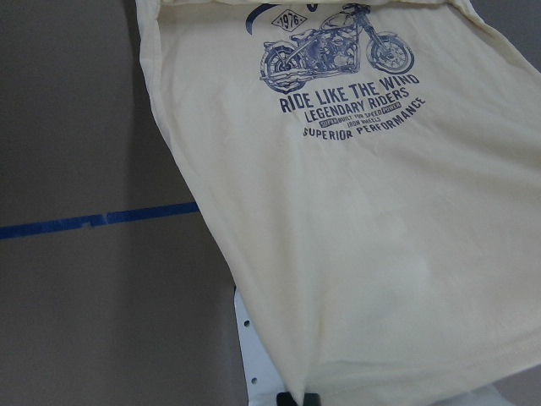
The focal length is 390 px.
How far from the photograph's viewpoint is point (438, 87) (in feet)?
1.407

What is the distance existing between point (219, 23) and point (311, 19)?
0.095m

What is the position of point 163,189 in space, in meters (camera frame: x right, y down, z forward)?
(-0.101, -0.015, 0.369)

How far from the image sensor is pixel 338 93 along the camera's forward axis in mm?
392

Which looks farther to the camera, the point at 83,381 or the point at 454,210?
the point at 454,210

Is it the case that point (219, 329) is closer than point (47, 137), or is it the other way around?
point (47, 137)

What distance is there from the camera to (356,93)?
1.304 ft

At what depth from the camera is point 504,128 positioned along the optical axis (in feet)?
1.342

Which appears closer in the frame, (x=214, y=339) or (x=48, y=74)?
(x=48, y=74)

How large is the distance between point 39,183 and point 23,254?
61 millimetres

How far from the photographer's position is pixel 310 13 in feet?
1.305

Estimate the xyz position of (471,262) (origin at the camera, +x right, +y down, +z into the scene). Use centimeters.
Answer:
(18.1, 5.2, 35.4)

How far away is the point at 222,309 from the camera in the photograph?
37.9cm

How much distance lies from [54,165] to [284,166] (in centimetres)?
20.2

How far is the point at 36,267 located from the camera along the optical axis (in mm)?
333

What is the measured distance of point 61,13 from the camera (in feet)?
1.100

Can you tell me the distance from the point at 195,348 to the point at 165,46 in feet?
0.933

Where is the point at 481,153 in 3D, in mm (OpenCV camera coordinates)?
(212, -52, 395)

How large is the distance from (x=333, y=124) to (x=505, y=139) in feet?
0.594

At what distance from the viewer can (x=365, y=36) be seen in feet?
1.367

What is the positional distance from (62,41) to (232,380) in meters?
0.346
